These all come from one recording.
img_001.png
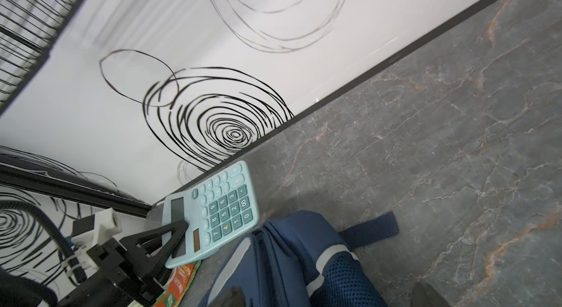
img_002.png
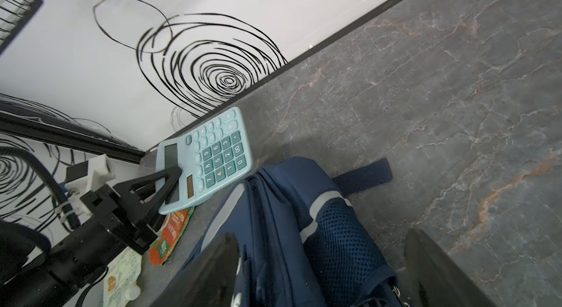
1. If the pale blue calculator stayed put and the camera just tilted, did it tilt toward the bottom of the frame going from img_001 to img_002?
Yes
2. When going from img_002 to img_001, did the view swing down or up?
Up
